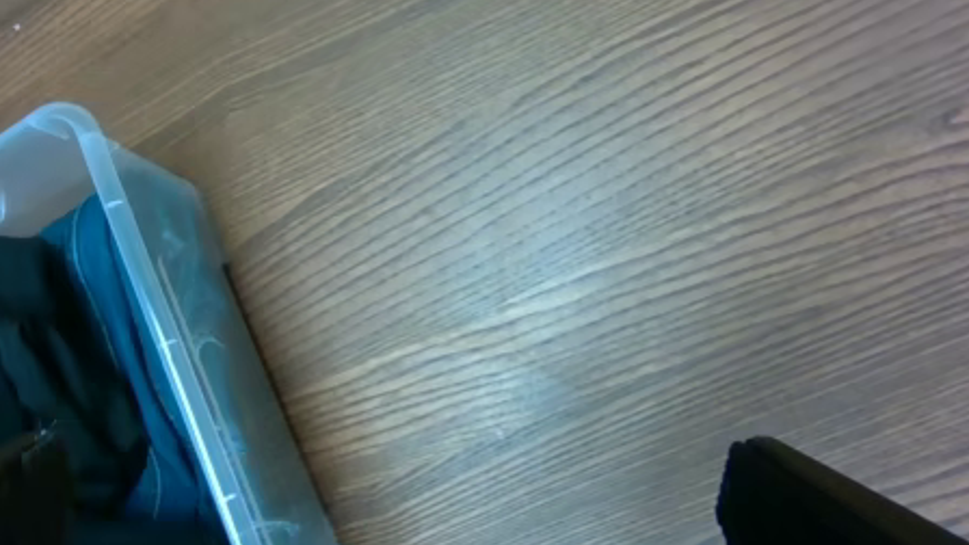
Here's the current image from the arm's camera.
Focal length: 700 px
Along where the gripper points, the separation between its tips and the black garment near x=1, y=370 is 0.25 m.
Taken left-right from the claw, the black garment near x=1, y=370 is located 0.23 m left.
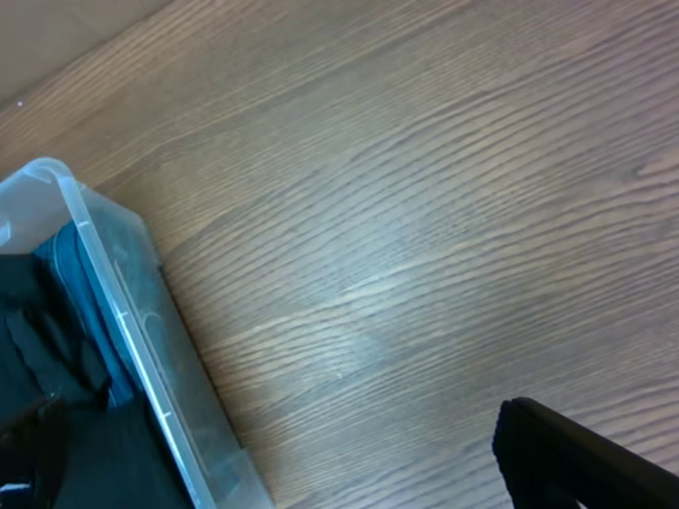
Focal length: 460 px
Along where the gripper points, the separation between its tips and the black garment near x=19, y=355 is 0.25 m.
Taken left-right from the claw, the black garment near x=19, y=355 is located 0.23 m left.
